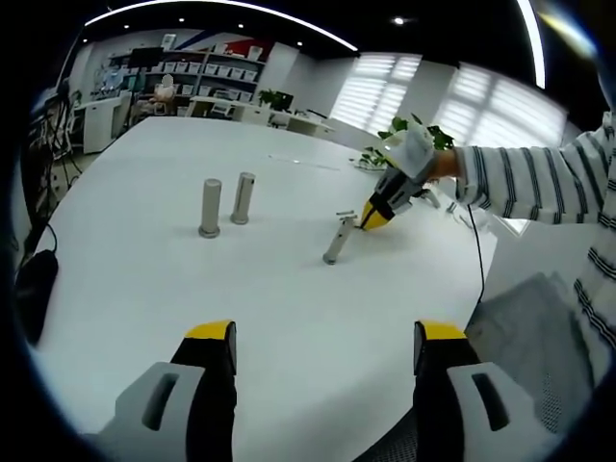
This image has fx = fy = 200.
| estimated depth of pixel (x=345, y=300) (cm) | 21.4 |
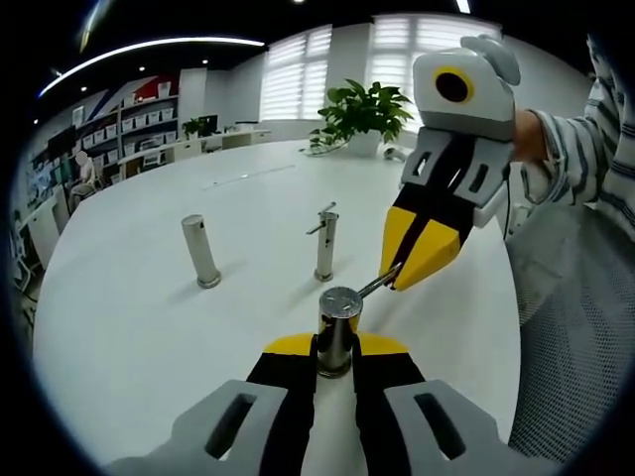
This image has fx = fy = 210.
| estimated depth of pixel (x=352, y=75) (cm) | 217.3 |
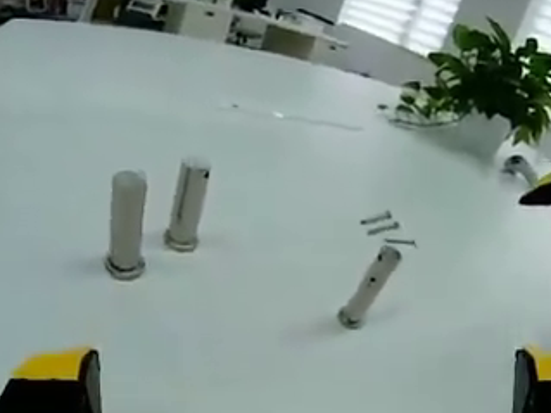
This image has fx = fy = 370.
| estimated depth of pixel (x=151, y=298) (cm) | 20.7 |
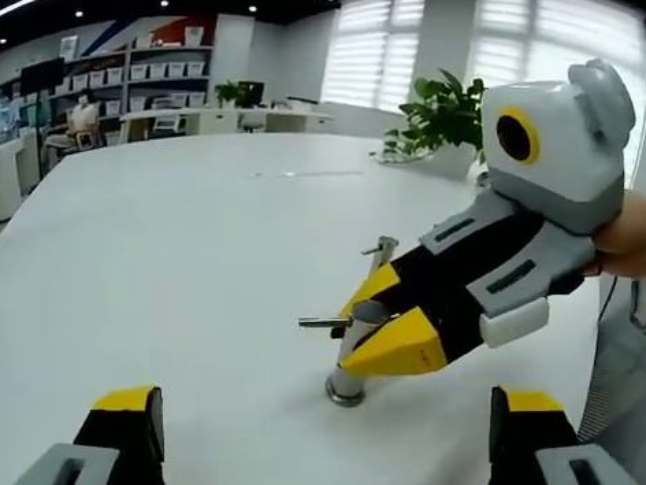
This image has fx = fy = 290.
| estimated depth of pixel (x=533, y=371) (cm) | 18.1 |
